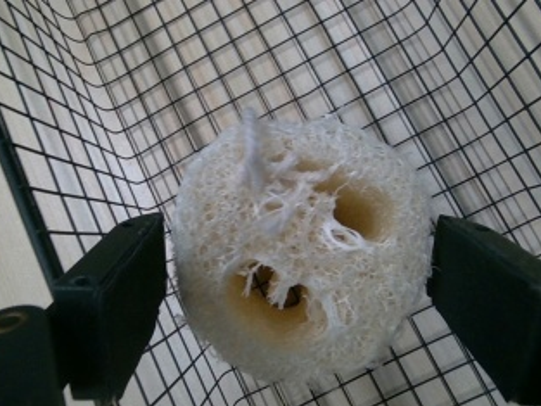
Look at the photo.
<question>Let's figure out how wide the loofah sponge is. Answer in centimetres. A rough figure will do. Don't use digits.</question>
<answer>Six centimetres</answer>
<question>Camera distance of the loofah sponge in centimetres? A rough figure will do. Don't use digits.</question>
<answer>Eight centimetres</answer>
